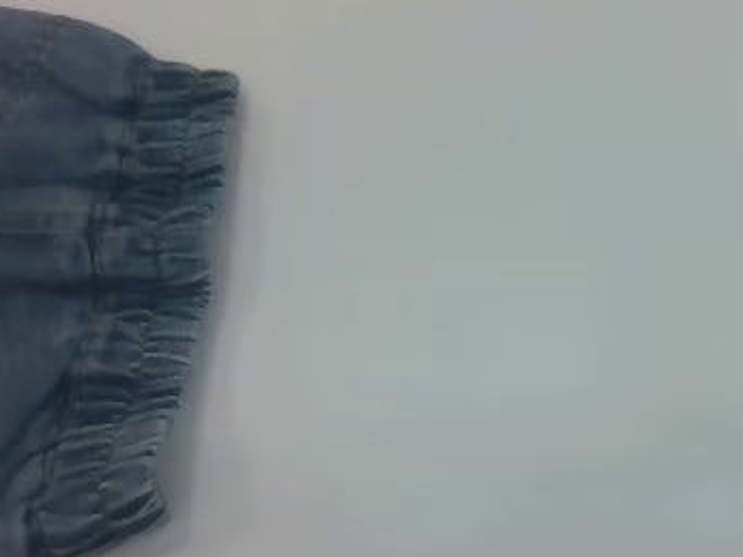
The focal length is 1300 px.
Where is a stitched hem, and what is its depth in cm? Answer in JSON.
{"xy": [151, 235], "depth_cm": 51.4}
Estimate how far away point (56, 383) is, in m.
0.478
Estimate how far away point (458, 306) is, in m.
0.496
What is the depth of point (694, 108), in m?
0.547
